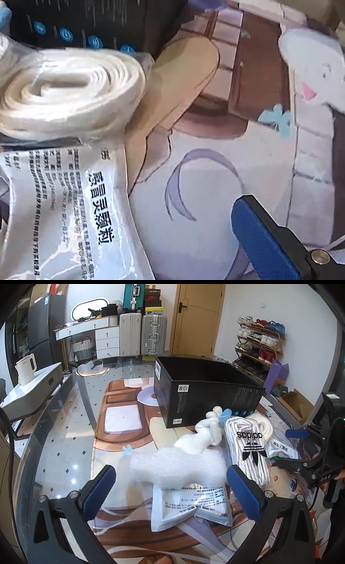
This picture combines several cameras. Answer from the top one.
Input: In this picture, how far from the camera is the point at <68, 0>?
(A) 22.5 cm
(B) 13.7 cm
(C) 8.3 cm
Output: B
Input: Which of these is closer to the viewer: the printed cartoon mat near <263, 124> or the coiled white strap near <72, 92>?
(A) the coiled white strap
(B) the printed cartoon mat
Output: A
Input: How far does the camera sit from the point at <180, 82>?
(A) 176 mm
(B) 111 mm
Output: A
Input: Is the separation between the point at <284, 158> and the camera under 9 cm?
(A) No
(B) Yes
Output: A
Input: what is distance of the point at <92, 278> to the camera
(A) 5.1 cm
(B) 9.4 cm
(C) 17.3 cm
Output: B
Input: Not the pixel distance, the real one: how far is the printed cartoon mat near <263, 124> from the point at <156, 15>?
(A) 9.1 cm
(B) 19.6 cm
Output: A
